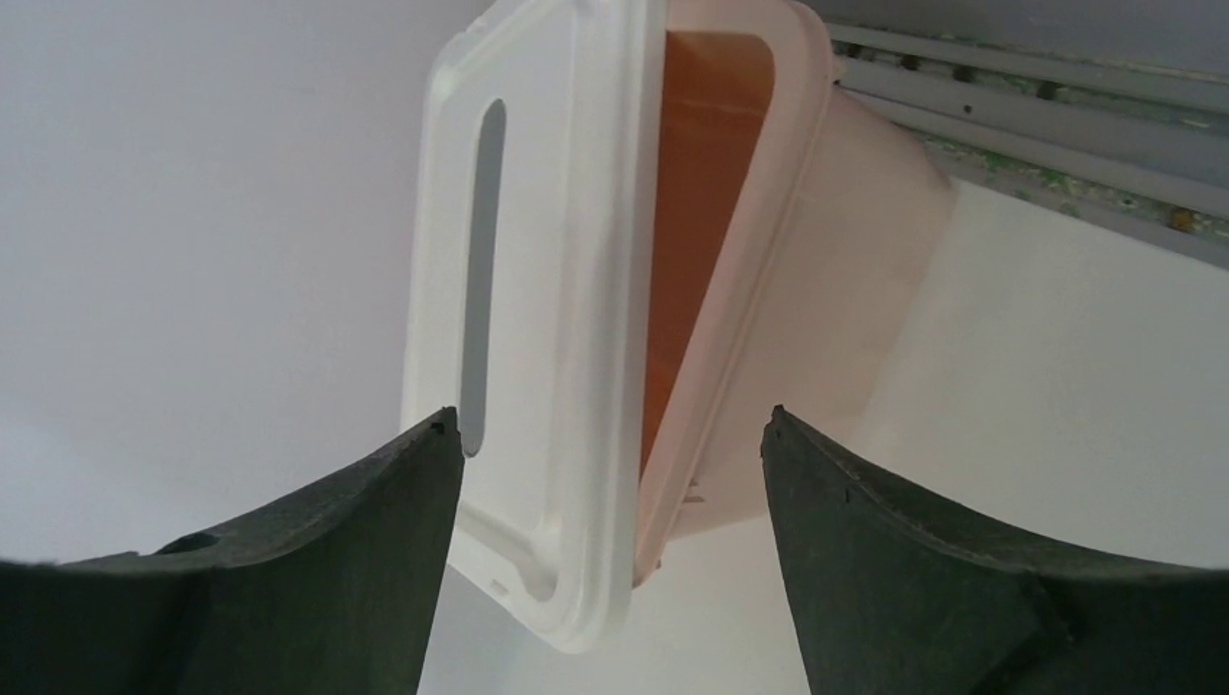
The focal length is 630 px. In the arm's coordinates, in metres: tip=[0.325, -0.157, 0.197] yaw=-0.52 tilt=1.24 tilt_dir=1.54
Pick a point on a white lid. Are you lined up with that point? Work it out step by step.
White lid: at (544, 100)
Going straight down, the gripper lands at: (985, 412)
Gap right in the image ≈ -0.095 m
Gap up in the image ≈ 0.129 m
Image right, in the arm's axes = (cos(yaw), sin(yaw)) = (cos(-0.52), sin(-0.52)) = (0.868, -0.497)
Image up, in the arm's axes = (-sin(yaw), cos(yaw)) = (0.497, 0.868)
Move = gap right × image right + gap up × image up = -0.095 × (0.868, -0.497) + 0.129 × (0.497, 0.868) = (-0.018, 0.159) m
Target = tip + move = (0.325, -0.157) + (-0.018, 0.159) = (0.307, 0.002) m
Length of the move = √((-0.018)² + 0.159²) = 0.160 m
Lined up (within 0.02 m)? 0.160 ≥ 0.02, so no
